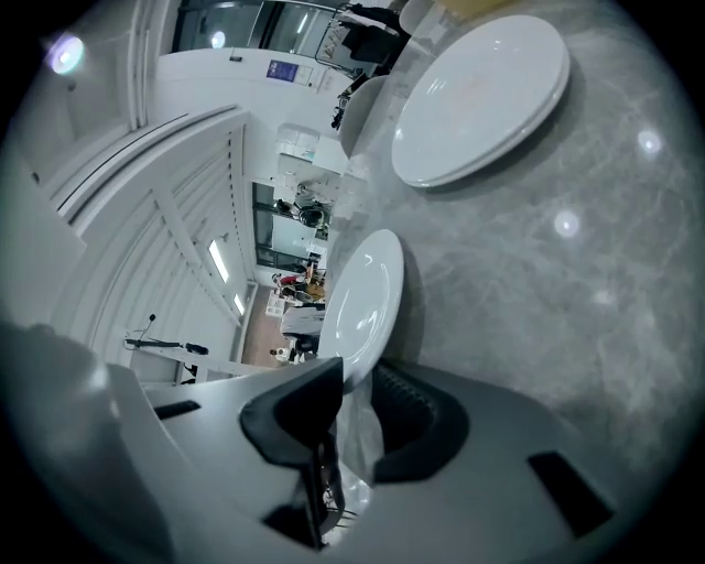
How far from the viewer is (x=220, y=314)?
336.8 centimetres

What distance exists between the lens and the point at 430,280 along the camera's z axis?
0.089m

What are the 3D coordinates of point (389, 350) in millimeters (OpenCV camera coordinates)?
(21, 52, 111)

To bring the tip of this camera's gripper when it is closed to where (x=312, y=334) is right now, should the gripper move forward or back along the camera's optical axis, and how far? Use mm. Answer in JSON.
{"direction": "forward", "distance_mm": 1117}

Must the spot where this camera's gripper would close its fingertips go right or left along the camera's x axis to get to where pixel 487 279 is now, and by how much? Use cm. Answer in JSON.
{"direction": "right", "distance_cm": 6.0}

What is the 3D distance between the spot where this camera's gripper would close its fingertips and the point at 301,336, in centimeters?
125.6

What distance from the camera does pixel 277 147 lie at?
6.786 feet

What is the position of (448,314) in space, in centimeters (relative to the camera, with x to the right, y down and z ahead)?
(4.3, 1.8, 7.3)

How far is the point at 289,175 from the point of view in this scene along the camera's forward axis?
2.415 metres

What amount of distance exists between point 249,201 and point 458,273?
4.216m

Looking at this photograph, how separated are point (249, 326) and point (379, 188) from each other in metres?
5.411

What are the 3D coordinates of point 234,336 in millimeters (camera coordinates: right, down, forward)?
(-3620, 1715, 3998)

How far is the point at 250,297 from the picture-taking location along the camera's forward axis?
4.446 m

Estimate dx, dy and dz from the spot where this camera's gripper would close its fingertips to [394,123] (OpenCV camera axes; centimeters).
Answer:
(5.6, -26.4, 7.0)

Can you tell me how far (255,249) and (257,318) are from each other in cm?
201.2

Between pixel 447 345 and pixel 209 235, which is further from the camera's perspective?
pixel 209 235

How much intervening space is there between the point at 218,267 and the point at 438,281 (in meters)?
3.419

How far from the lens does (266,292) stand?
4639 millimetres

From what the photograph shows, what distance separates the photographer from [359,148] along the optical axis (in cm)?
35.1

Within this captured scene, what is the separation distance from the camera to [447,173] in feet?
0.232

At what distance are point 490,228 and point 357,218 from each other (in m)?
0.202

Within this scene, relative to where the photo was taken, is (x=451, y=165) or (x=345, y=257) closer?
(x=451, y=165)

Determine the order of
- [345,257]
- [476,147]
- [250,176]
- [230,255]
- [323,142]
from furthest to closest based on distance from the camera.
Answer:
[230,255], [250,176], [323,142], [345,257], [476,147]

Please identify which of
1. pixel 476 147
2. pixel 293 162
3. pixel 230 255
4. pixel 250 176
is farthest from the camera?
pixel 230 255

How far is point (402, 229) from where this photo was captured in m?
0.126

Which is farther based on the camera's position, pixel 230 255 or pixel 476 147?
pixel 230 255

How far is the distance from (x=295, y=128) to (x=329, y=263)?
2.934 metres
